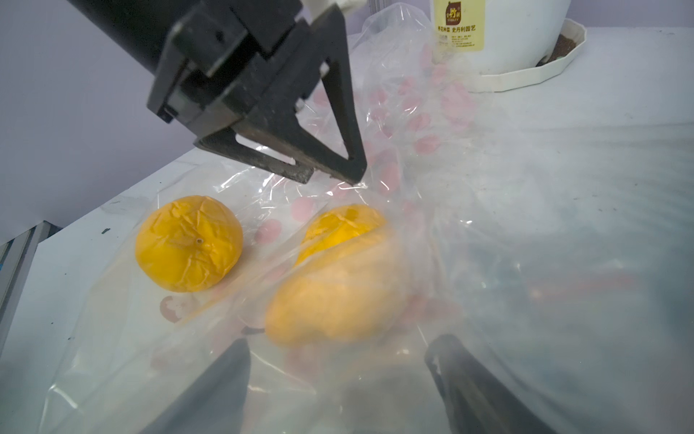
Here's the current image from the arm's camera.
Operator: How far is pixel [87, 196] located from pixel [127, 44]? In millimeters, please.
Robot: My estimate is 450 mm.
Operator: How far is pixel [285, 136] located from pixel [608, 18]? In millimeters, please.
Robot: My estimate is 484 mm.
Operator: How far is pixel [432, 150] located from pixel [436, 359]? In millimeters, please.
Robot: My estimate is 176 mm.
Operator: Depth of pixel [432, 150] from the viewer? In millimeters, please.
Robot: I'd say 243 mm.
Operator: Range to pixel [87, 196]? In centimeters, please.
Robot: About 39.4 cm from the camera.
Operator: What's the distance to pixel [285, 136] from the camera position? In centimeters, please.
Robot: About 10.5 cm.
